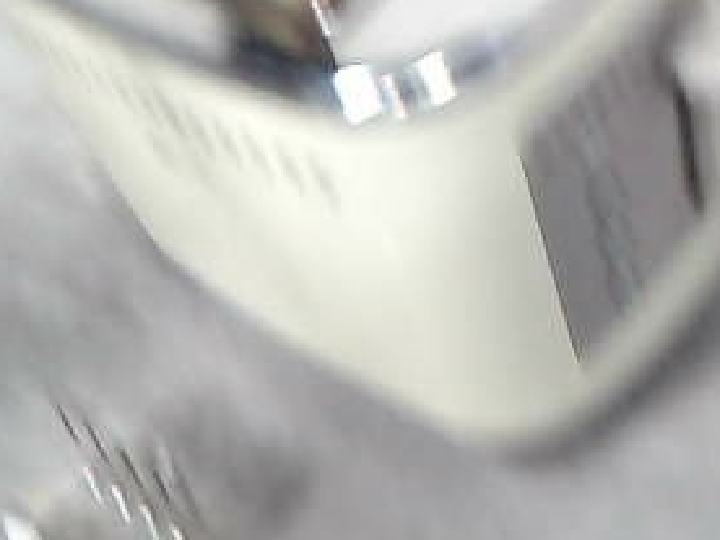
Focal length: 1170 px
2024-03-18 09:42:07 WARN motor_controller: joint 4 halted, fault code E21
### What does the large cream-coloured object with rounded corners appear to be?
It appears to be a toaster, although the photograph is blurred.

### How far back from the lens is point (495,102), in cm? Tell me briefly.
The camera depth at point (495,102) is 30.6 centimetres.

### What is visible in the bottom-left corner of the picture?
Thin, shiny, prong-like shapes

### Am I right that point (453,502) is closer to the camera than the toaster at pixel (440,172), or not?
no

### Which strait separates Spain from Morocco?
The Strait of Gibraltar separates Spain from Morocco.

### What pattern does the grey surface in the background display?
The surface displays a mottled pattern of lighter and darker patches.

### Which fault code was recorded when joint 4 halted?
The recorded fault code was E21.

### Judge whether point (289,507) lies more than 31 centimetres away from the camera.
yes

